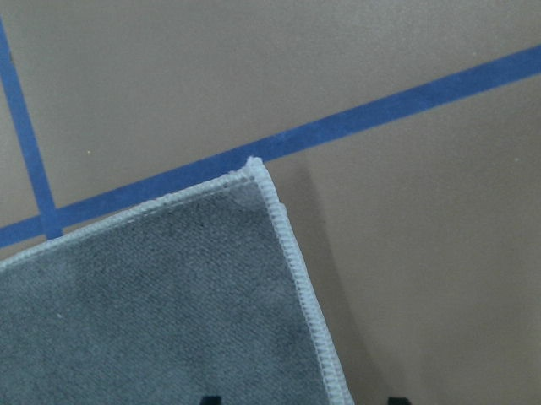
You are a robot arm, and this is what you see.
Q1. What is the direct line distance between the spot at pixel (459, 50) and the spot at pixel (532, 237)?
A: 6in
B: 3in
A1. B

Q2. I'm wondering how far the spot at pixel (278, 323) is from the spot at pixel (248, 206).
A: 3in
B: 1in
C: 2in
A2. C

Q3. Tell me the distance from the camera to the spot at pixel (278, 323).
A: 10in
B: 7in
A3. B

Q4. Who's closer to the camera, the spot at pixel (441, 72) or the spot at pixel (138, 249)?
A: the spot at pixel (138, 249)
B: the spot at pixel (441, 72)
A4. B

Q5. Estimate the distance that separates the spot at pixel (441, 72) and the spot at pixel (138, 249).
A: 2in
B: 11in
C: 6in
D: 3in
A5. C

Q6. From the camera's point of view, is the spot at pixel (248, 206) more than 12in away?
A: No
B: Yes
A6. A

